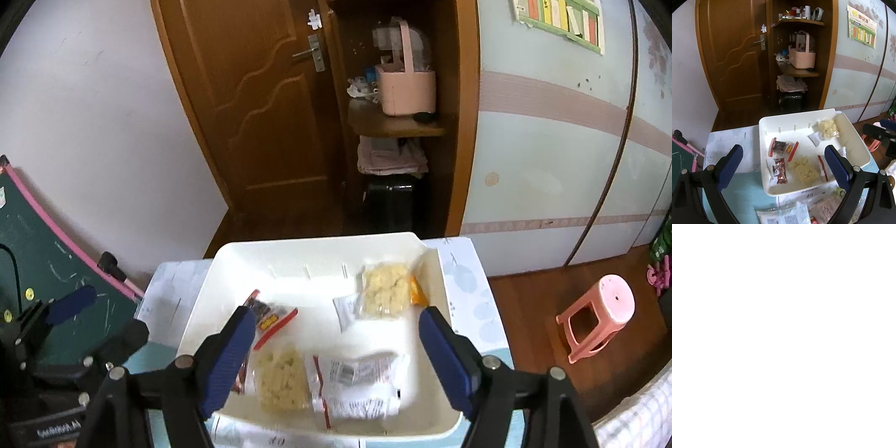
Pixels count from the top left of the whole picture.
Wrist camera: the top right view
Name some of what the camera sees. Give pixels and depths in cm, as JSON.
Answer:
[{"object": "paper-covered table", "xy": [726, 143], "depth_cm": 36.4}]

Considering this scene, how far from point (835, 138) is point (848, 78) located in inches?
26.45

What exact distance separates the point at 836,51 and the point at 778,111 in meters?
1.04

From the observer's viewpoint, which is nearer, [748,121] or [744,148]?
[744,148]

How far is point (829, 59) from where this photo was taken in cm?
62.3

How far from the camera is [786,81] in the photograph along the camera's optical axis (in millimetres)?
1125

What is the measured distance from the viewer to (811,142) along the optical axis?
370 millimetres

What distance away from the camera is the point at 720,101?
1366 mm

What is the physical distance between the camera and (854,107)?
1065mm

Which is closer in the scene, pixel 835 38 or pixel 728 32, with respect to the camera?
pixel 835 38

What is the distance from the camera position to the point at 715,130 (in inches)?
46.60

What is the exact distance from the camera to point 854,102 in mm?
1011

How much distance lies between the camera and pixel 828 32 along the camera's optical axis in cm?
51.4

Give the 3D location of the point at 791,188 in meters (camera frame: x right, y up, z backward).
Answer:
(0.023, -0.220, -0.245)

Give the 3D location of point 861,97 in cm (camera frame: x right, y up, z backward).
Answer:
(89.8, 18.1, -97.5)

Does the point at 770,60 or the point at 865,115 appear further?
the point at 865,115

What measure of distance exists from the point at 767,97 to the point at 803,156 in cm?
125.7

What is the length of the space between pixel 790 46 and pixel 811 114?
1.00 meters
